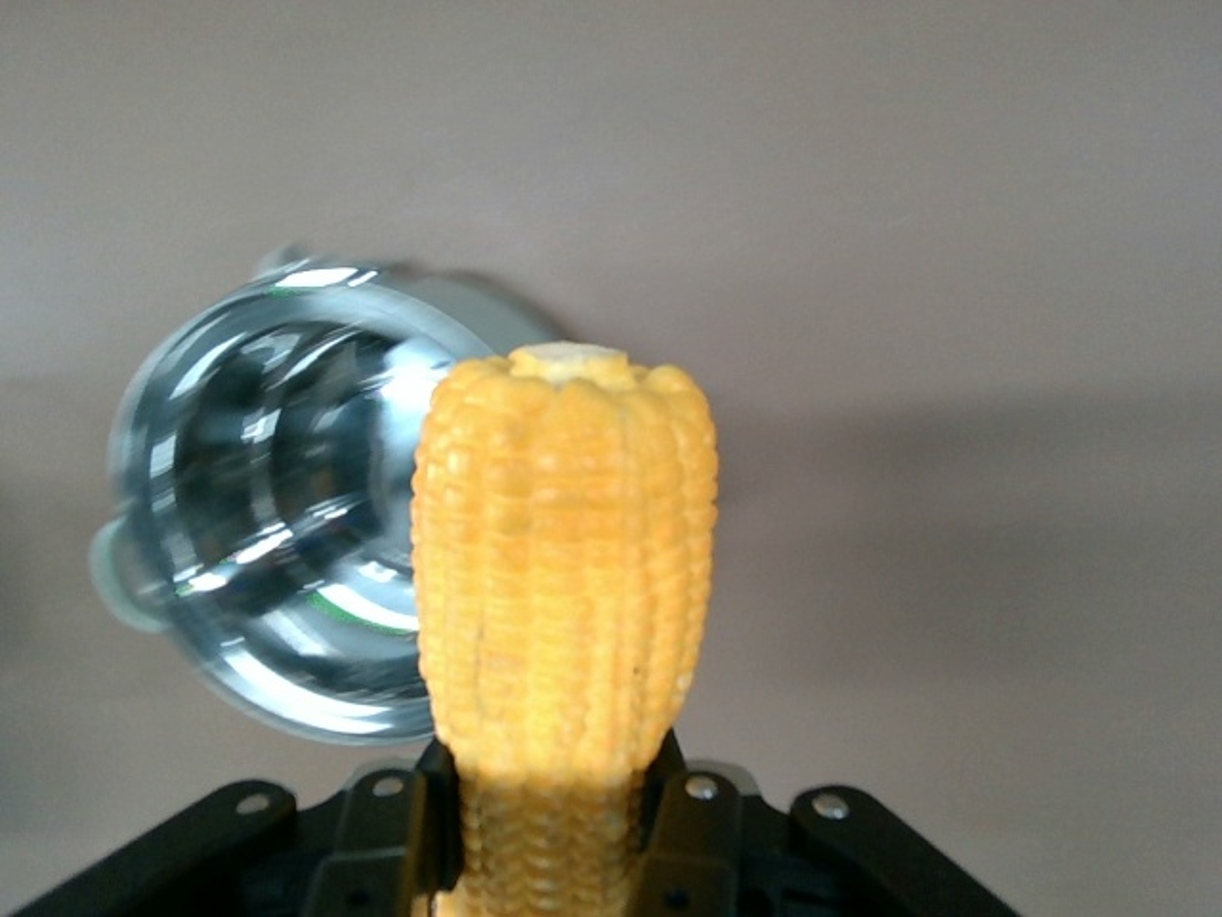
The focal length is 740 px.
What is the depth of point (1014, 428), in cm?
42.7
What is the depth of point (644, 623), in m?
0.114
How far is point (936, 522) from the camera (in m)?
0.446
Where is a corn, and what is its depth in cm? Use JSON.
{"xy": [566, 482], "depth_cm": 10.7}
